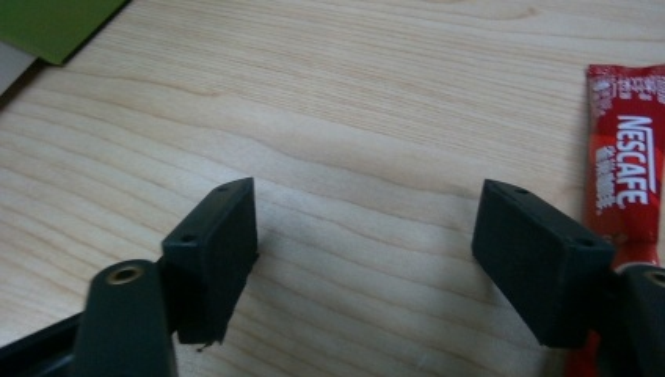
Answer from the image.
What's the camera depth reading for the spot at pixel column 604, row 68? Answer: 13.7cm
Check whether the distance from the camera to the spot at pixel column 284, row 153 exceeds 6.5cm. Answer: yes
What is the true 3D distance from the spot at pixel column 265, row 57 to the spot at pixel column 284, row 153? Answer: 5.1cm
How far back from the lens is the spot at pixel column 83, row 231? Answer: 10.8cm
Between the spot at pixel column 446, row 228 and the spot at pixel column 265, row 57, which is further from where the shot was taken? Answer: the spot at pixel column 265, row 57
Please tell me the depth of the spot at pixel column 609, row 189 as seen from the camera. Answer: 10.2cm
Tell me how far into the scene the spot at pixel column 317, row 327 sits, measured from the camera. Answer: 9.4cm
